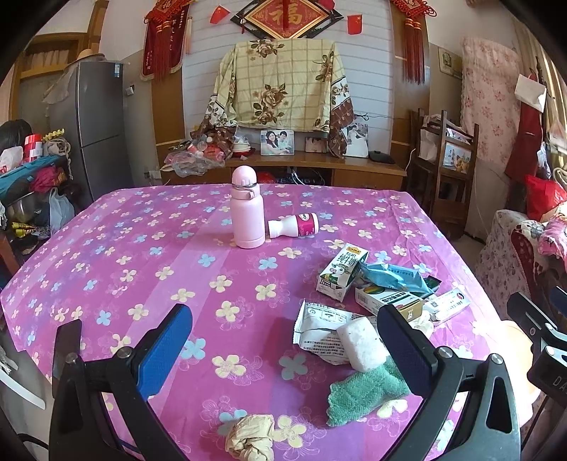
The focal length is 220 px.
Compute the depth of the standing pink flask at (247,209) in camera coordinates.
40.9 cm
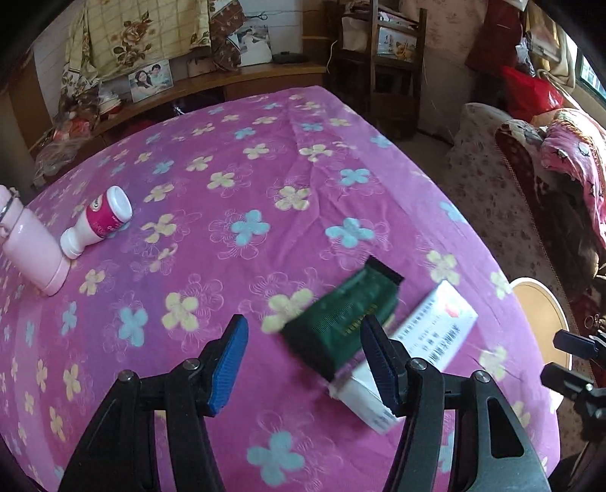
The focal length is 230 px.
Compute the depth of the dark green packet at (342,327) in camera coordinates.
14.6 cm
